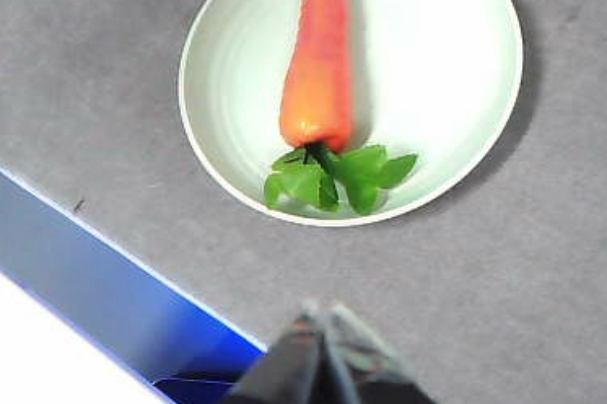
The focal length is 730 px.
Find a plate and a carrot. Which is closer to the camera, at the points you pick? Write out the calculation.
Plate: at (435, 28), depth ~ 43.5 cm
Carrot: at (316, 93), depth ~ 39.4 cm
Compare the depths: 39.4 < 43.5
Answer: carrot
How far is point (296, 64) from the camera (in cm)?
40.9
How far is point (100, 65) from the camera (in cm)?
47.7
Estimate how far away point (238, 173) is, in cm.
41.4
